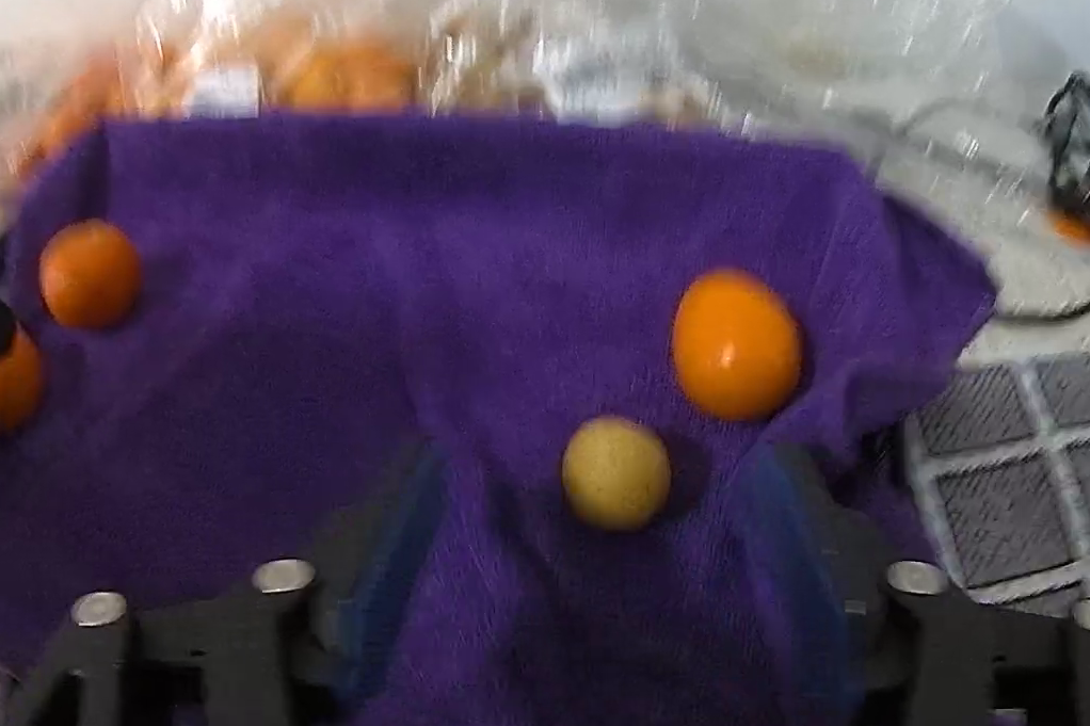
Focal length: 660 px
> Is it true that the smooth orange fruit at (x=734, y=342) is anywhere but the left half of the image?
yes
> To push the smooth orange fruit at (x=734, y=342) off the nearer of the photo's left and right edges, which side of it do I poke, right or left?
left
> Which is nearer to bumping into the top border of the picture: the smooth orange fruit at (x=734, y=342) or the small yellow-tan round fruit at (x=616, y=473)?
the smooth orange fruit
